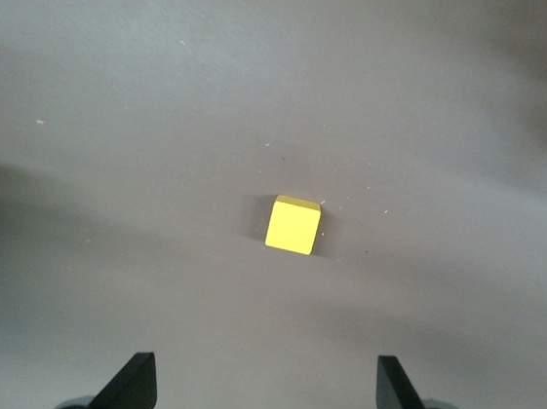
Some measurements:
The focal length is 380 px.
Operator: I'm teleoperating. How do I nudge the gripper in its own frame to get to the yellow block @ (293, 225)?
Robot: right 1.2 cm, up 3.5 cm, forward 23.7 cm
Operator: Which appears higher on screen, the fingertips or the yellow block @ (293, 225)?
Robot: the yellow block @ (293, 225)
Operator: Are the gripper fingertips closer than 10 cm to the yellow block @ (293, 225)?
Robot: no
